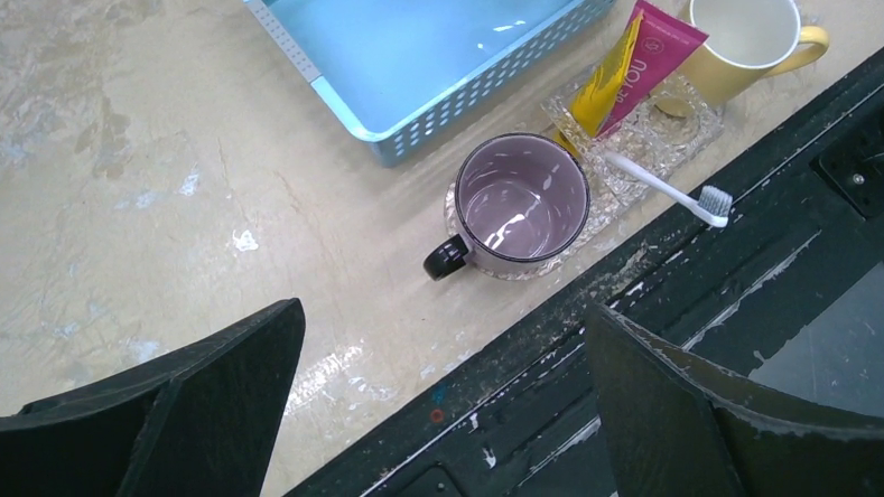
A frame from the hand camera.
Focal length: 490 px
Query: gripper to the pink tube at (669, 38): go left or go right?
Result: right
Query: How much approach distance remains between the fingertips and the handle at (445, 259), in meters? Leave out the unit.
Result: 0.118
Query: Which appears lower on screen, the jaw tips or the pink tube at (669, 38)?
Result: the jaw tips
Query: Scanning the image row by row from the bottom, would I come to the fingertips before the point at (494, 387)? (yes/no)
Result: no
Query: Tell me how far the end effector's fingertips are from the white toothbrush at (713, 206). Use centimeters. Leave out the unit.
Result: 17.7
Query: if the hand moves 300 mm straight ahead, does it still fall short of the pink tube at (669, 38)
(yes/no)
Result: no
